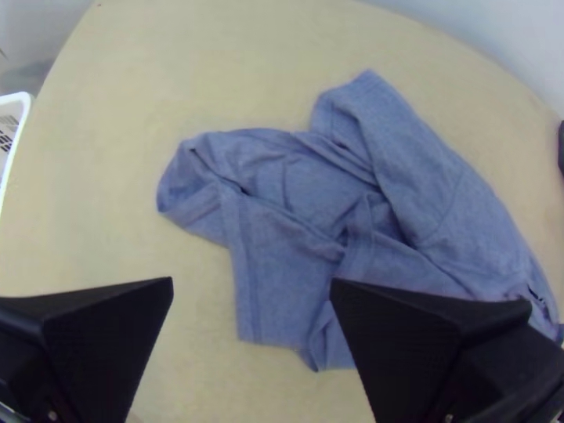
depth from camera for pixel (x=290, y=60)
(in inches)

Roughly 11.3 in.

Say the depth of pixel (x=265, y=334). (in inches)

Roughly 9.1 in.

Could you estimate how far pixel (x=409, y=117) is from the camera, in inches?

Roughly 11.0 in.

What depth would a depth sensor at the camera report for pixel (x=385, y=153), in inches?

Roughly 10.6 in.

